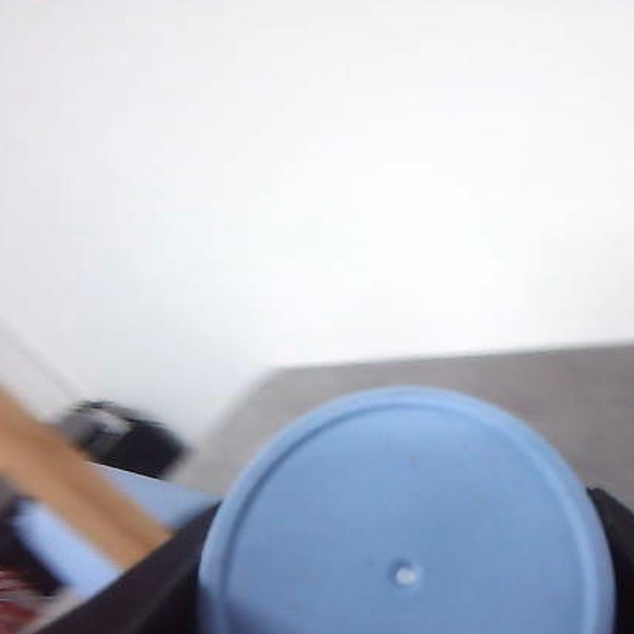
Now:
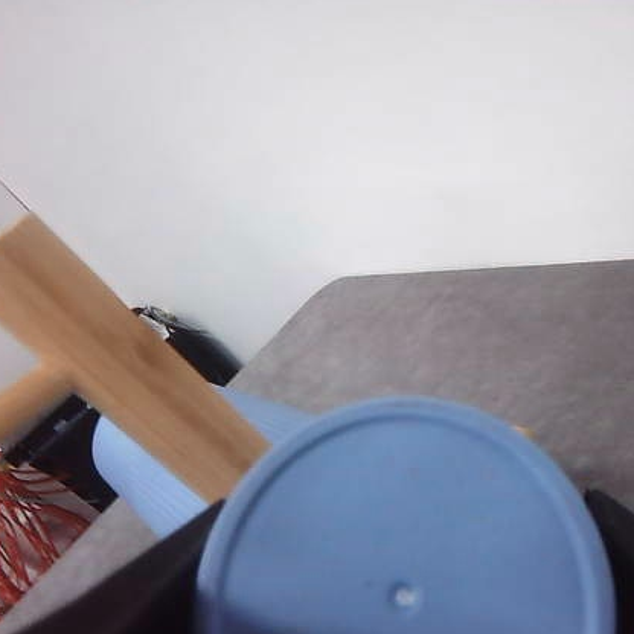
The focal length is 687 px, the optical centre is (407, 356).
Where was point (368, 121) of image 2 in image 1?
[289, 238]
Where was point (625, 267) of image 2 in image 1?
[510, 357]
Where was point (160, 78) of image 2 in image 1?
[112, 202]
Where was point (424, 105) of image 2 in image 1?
[334, 227]
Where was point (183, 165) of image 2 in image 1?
[133, 274]
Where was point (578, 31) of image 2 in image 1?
[444, 174]
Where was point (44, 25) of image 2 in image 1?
[9, 156]
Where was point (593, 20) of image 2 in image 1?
[454, 167]
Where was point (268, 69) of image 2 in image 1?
[204, 196]
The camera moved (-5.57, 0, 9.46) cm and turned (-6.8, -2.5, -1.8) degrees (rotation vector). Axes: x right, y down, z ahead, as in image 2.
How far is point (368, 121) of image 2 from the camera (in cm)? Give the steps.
Match in image 1: (289, 238)
Lens distortion: small
Corrected for the turn = (289, 238) rotated by (6.8, 2.5, 1.8) degrees = (322, 150)
Disparity in x = 322 - 368 = -46 px
Pixels from centre = 322 - 407 = -85 px
Depth = (focal length × move right - pixels from centre × move ahead) / disparity = (687 × (-5.57) - (-85) × 9.46) / (-46) = (-3826.59 - (-804.1)) / (-46) = -3022.49 / (-46) = 65.7 cm
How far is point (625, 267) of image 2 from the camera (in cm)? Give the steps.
Match in image 1: (510, 357)
Lens distortion: small
Corrected for the turn = (510, 357) rotated by (6.8, 2.5, 1.8) degrees = (543, 279)
Disparity in x = 543 - 625 = -82 px
Pixels from centre = 543 - 407 = 136 px
Depth = (focal length × move right - pixels from centre × move ahead) / disparity = (687 × (-5.57) - 136 × 9.46) / (-82) = (-3826.59 - 1286.56) / (-82) = -5113.15 / (-82) = 62.4 cm
